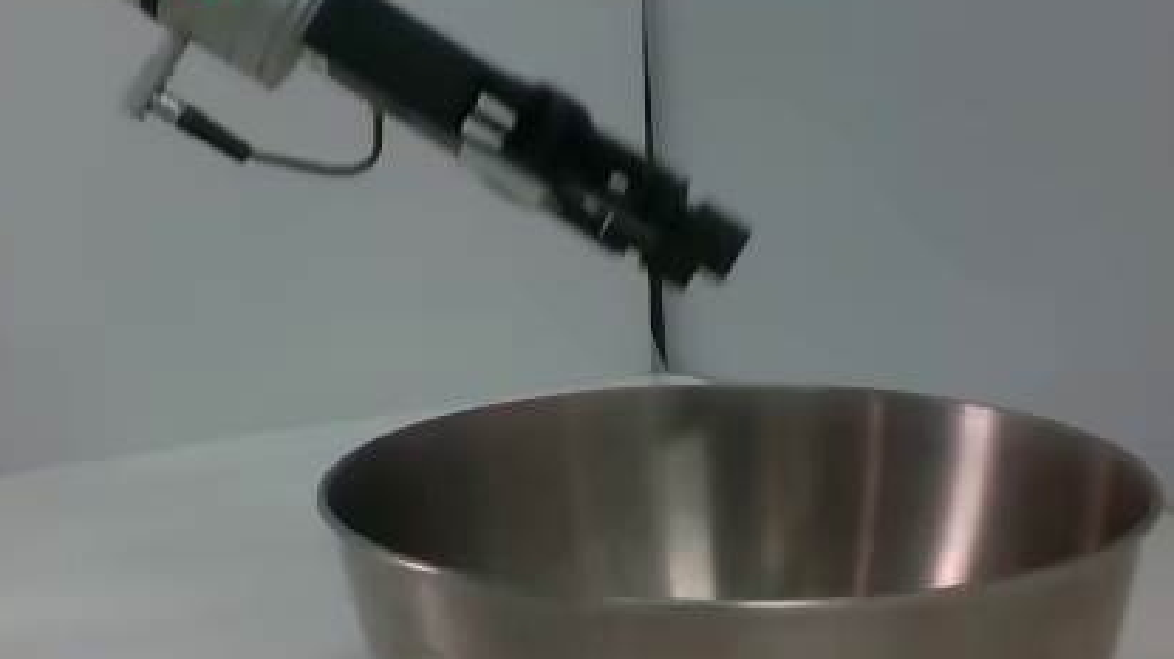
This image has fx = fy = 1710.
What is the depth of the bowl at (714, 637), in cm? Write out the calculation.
Real size ~ 17.8 cm
Edge pixels: (366, 634), (1113, 647)
Apparent size = sqrt((1113 - 366)**2 + (647 - 634)**2) = 747 px
Depth = focal length * real size / apparent size = 1710 * 17.8 / 747 = 40.7 cm
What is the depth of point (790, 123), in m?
0.918
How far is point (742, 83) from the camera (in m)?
0.954
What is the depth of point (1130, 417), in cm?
73.0
